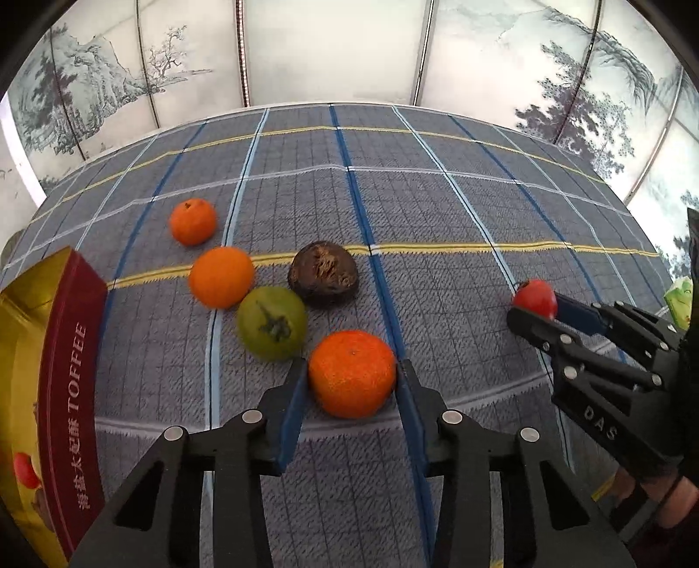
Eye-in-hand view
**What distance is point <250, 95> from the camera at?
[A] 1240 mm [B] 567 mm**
[B]

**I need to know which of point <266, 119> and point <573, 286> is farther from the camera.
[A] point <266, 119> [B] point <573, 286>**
[A]

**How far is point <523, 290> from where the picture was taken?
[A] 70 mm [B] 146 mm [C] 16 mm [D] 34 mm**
[B]

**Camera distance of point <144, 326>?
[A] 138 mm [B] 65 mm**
[A]

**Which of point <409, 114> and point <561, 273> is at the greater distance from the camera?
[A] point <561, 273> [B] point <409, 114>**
[B]

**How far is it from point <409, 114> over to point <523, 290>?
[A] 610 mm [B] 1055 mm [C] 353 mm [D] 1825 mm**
[C]

